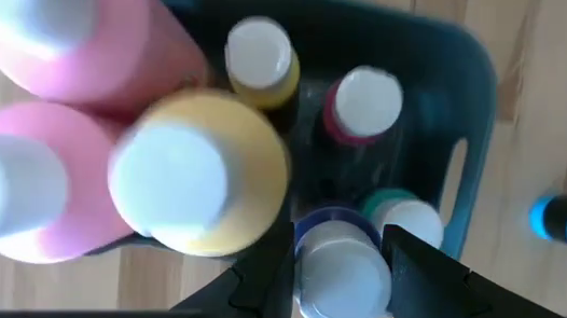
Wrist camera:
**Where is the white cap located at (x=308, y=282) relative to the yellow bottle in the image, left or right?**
Right.

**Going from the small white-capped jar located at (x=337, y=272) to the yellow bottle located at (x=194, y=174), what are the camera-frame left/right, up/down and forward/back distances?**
3.3 cm left / 2.6 cm up / 1.5 cm back.

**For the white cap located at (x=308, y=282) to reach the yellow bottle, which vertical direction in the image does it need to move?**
Up.

